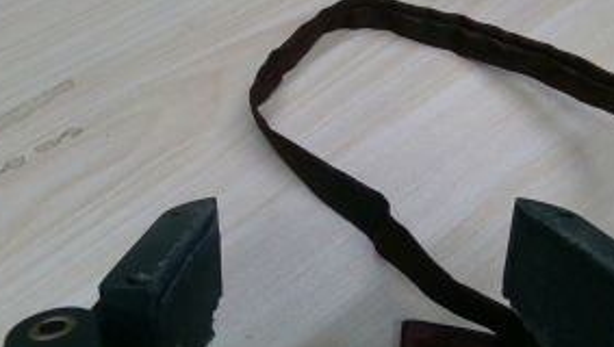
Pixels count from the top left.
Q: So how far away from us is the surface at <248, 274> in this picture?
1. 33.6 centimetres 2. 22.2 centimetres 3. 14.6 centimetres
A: 3. 14.6 centimetres
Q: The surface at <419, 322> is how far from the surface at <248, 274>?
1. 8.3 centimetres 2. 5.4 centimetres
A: 2. 5.4 centimetres
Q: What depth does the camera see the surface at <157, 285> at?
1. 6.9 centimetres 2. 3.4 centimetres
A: 1. 6.9 centimetres
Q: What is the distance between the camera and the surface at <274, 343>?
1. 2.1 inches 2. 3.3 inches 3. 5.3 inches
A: 3. 5.3 inches
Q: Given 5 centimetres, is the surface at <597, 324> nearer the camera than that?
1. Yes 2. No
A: 2. No
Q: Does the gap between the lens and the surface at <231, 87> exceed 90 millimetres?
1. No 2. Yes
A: 2. Yes
